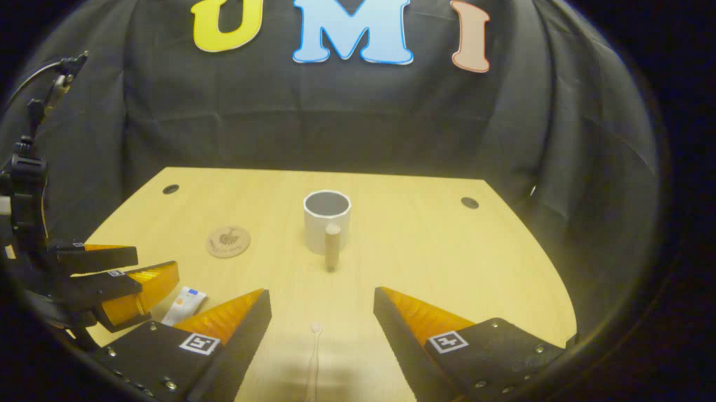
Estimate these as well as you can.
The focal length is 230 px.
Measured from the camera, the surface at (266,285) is 32.2 centimeters away.
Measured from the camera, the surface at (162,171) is 55.4 centimeters away.
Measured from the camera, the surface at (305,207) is 36.5 centimeters away.
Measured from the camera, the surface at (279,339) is 24.3 centimeters away.
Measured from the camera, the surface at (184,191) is 48.4 centimeters away.
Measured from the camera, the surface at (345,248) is 42.1 centimeters away.
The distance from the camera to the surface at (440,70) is 55.9 centimeters.
